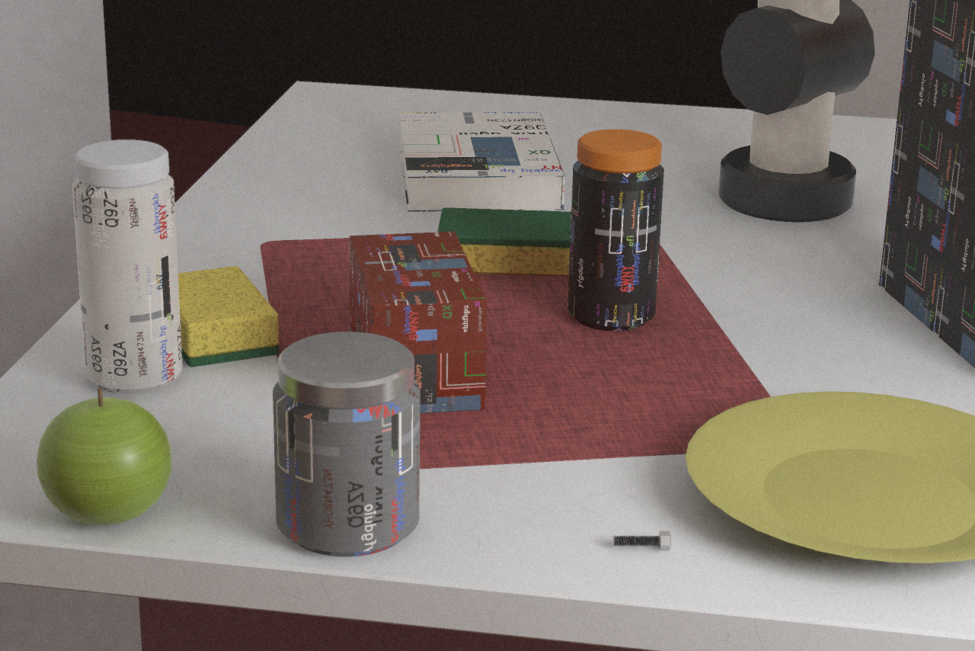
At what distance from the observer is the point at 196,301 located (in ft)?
4.075

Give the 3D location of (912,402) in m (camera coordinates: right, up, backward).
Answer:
(0.261, -0.047, -1.138)

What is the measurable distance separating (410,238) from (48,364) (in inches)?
9.92

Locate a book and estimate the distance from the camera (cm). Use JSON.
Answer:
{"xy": [479, 161], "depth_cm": 154.5}

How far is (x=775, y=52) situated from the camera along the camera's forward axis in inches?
57.82

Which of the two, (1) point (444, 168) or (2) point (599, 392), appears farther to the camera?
(1) point (444, 168)

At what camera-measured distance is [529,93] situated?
178.04 inches

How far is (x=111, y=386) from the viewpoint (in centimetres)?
117.0

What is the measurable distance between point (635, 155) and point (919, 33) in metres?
0.226

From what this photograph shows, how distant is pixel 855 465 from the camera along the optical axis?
1094mm

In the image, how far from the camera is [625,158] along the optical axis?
4.055ft

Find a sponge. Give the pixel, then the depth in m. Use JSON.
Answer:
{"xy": [225, 318], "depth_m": 1.216}

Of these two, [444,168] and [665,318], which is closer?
[665,318]

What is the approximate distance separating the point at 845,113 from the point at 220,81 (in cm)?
241.7

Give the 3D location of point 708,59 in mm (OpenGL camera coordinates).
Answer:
(517, 625, -4345)

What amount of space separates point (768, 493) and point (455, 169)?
0.550 metres

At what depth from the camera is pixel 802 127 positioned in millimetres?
1501

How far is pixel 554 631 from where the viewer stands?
0.969 meters

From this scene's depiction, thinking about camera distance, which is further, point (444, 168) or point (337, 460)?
point (444, 168)
